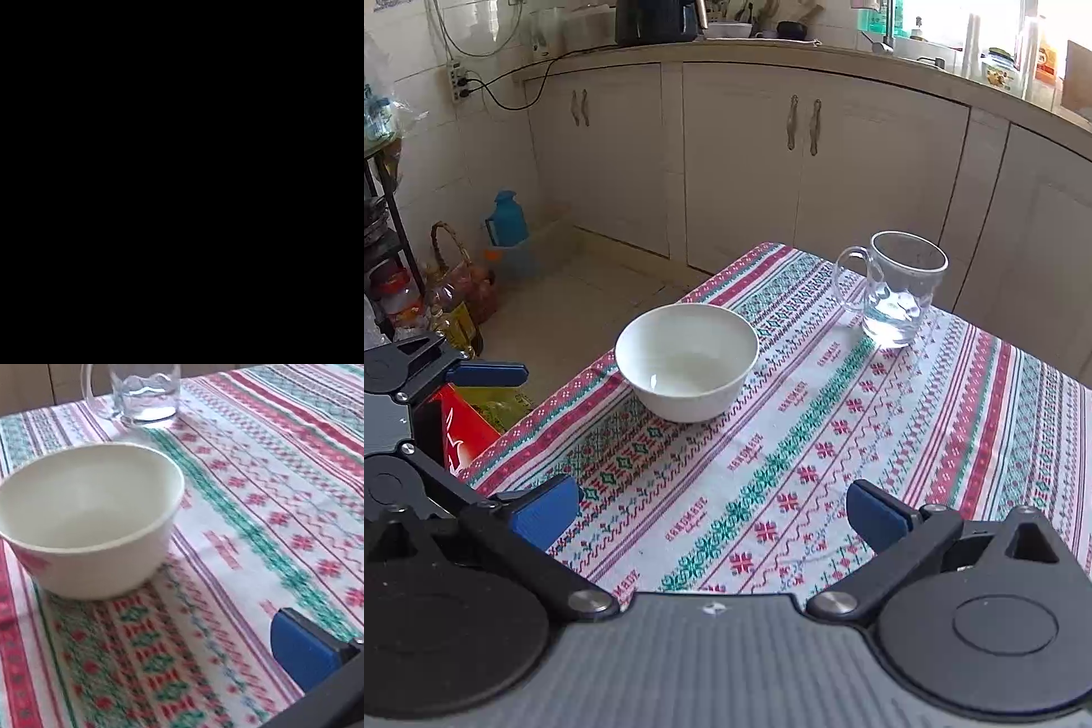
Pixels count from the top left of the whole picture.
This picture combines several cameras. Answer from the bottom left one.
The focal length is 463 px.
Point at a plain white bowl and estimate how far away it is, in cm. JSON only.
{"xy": [89, 515], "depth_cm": 29.9}
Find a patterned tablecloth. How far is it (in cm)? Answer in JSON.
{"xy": [259, 490], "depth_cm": 33.5}
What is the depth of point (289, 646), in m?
0.122
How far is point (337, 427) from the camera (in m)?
0.410
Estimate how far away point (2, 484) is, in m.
0.268
